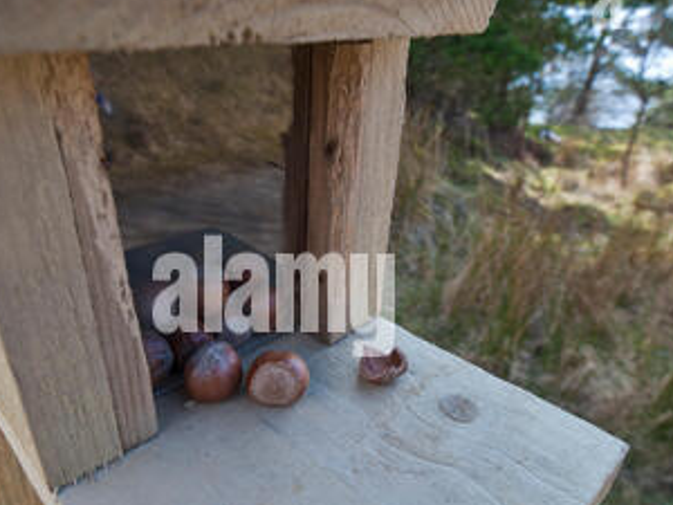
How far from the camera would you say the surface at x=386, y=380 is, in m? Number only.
0.232
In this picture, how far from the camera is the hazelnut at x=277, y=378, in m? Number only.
0.221
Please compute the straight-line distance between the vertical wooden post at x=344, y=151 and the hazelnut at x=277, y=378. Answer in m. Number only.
0.078
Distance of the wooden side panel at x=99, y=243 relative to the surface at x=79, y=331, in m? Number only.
0.024
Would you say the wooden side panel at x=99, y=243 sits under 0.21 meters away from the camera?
Yes
